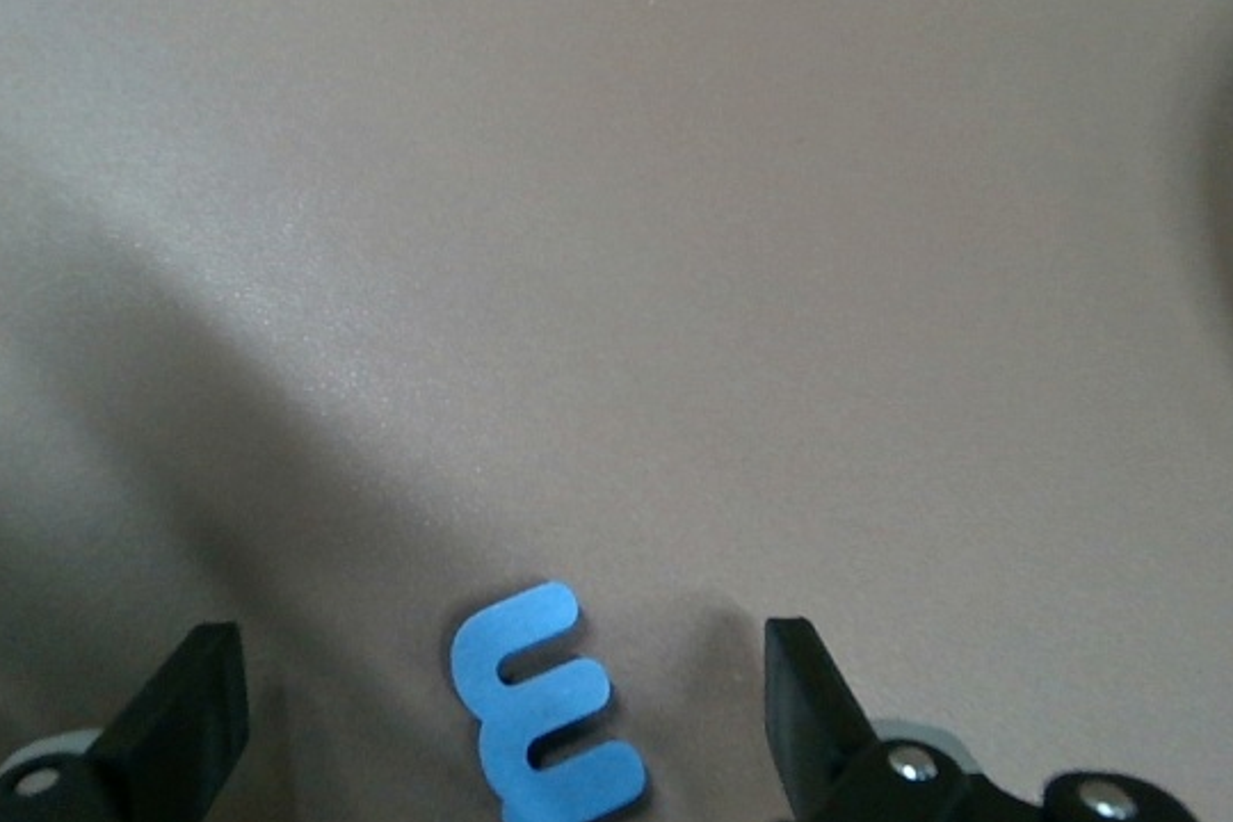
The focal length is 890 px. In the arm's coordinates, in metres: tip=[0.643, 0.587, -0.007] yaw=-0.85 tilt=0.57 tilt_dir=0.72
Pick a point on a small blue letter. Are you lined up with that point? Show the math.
Small blue letter: pixel (551, 800)
Going straight down, the gripper lands at: (506, 633)
Error right in the image ≈ 0.008 m
Error up in the image ≈ -0.027 m
Image right, in the arm's axes = (cos(yaw), sin(yaw)) = (cos(-0.85), sin(-0.85)) = (0.660, -0.751)
Image up, in the arm's axes = (-sin(yaw), cos(yaw)) = (0.751, 0.660)
Move = error right × image right + error up × image up = 0.008 × (0.660, -0.751) + (-0.027) × (0.751, 0.660) = (-0.015, -0.024) m
Goal = tip + move = (0.643, 0.587) + (-0.015, -0.024) = (0.628, 0.563) m
Length of the move = √((-0.015)² + (-0.024)²) = 0.028 m
Lined up (within 0.02 m)? 0.028 ≥ 0.02, so no
